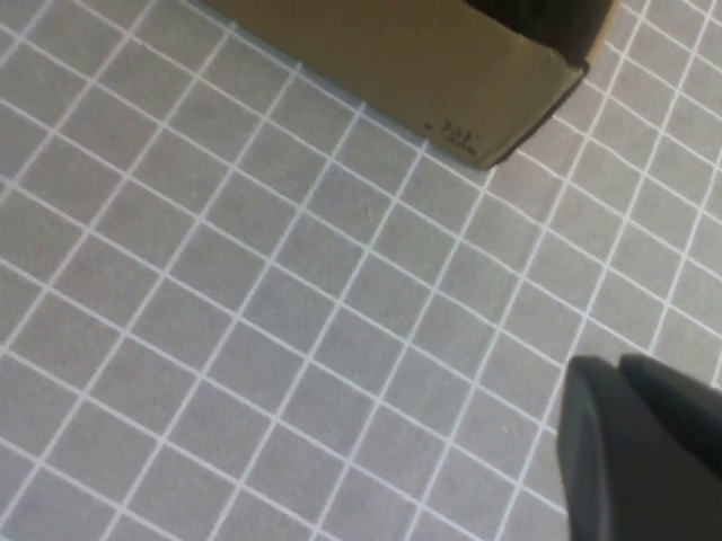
Which is nearest the camera out of the spot at pixel (x=258, y=100) and the spot at pixel (x=713, y=432)?
=> The spot at pixel (x=713, y=432)
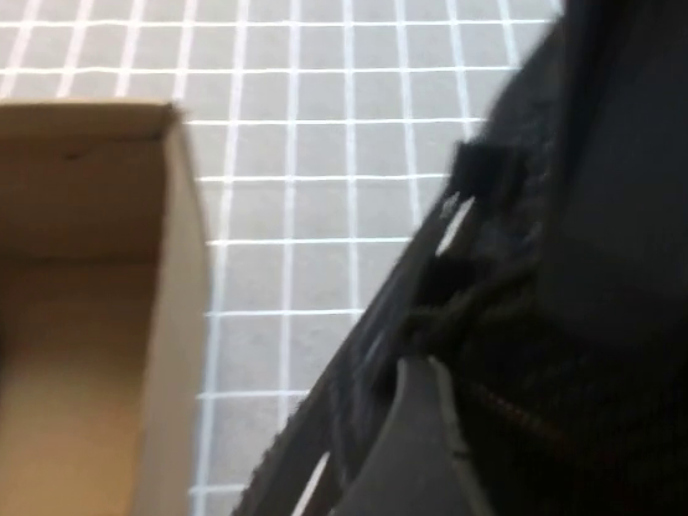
Which is nearest the camera out of the spot at pixel (x=424, y=19) and the spot at pixel (x=92, y=114)?
=> The spot at pixel (x=92, y=114)
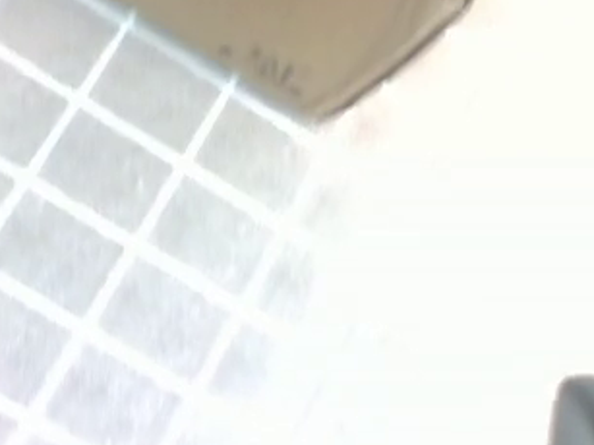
Which is nearest the camera out of the spot at pixel (x=115, y=355) and the spot at pixel (x=538, y=349)?
=> The spot at pixel (x=115, y=355)
